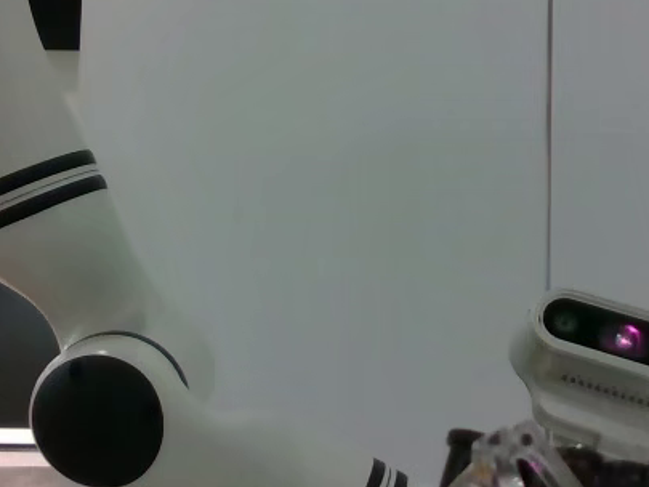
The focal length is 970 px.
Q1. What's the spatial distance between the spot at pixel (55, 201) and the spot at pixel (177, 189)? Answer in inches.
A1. 14.6 in

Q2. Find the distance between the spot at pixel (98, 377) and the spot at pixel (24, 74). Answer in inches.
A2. 5.4 in

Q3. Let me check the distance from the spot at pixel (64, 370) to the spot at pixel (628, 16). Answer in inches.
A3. 22.4 in

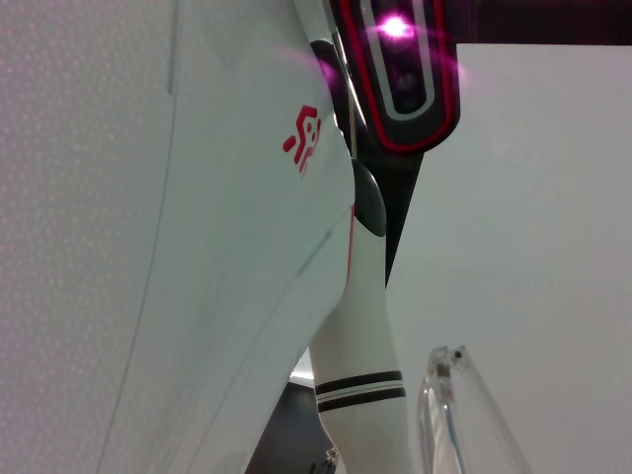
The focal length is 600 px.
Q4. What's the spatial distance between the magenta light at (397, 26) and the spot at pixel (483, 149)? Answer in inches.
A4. 28.0 in

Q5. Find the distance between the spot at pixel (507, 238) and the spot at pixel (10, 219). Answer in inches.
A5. 31.1 in

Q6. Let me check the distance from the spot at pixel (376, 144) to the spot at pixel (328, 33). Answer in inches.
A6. 2.5 in

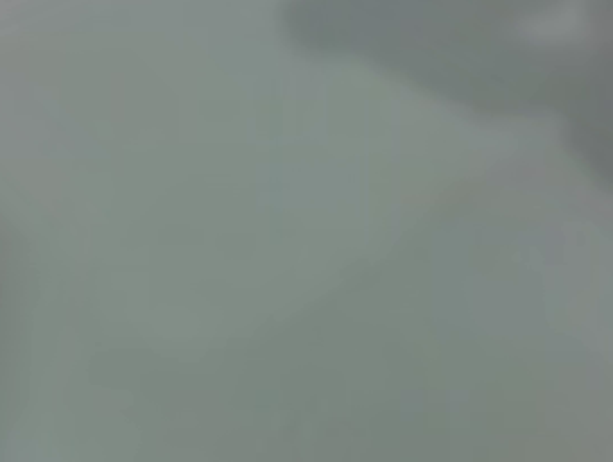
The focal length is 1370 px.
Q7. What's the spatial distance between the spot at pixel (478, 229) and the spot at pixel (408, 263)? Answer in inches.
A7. 0.7 in

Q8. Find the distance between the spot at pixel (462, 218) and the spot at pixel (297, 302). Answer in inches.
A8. 1.7 in

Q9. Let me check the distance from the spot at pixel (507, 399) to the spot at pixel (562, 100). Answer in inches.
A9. 3.1 in

